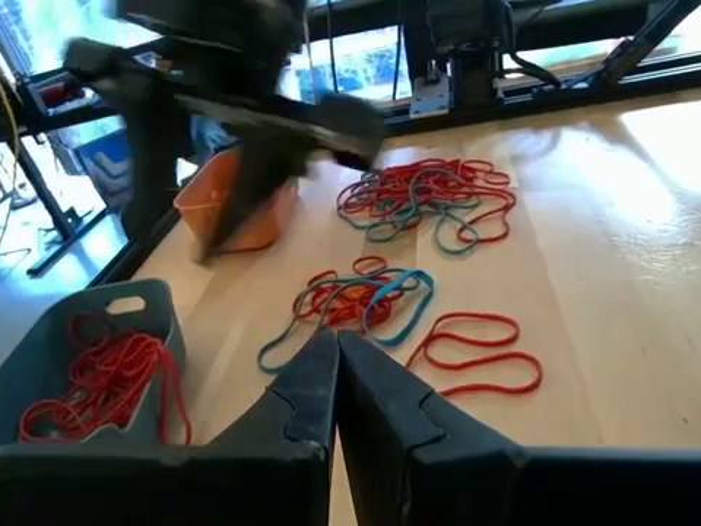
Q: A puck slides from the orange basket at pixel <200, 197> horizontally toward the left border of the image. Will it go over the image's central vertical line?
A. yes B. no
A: B.
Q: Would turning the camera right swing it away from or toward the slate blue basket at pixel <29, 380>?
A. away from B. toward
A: A.
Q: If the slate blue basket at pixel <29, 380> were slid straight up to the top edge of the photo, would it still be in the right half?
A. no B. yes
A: A.
